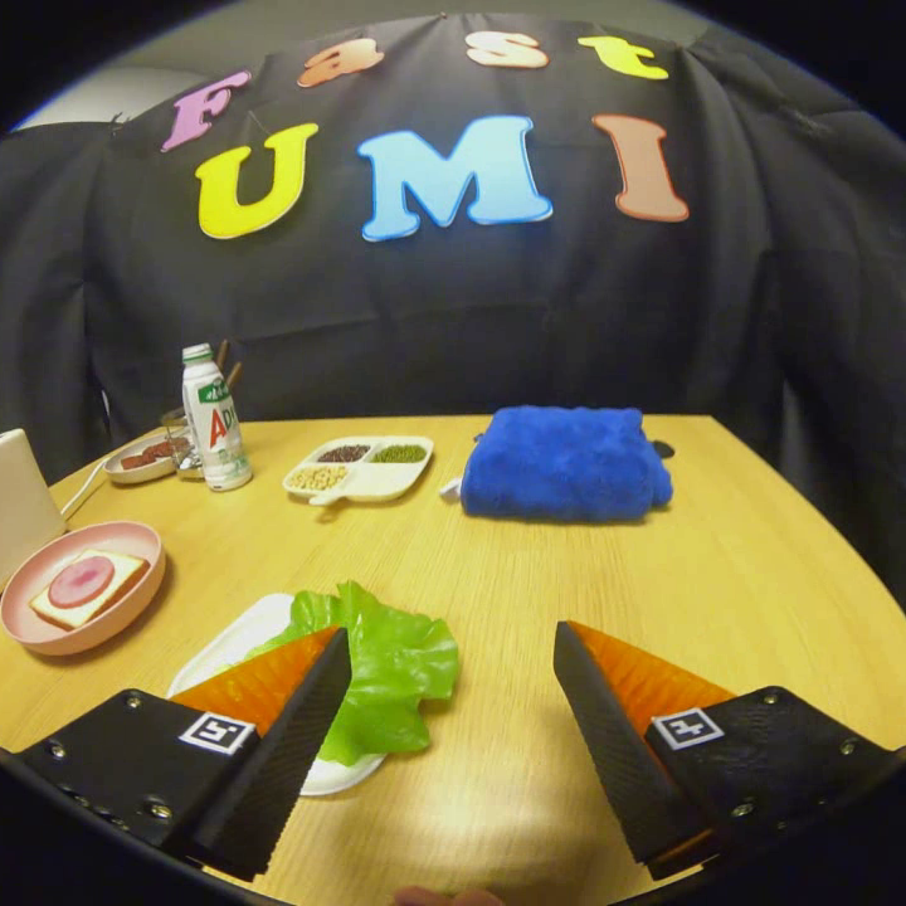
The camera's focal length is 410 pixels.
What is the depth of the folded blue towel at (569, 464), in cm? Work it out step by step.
Actual size ≈ 18.4 cm
Edge pixels: (466, 462), (664, 467)
Size in the image = √((664 − 466)² + (467 − 462)²) = 198 px
Distance from the camera = focal length × actual size ÷ size in the image = 410 × 18.4 ÷ 198 = 38.1 cm
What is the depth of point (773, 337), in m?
0.63
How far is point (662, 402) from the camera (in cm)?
74.8
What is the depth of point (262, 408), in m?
0.81
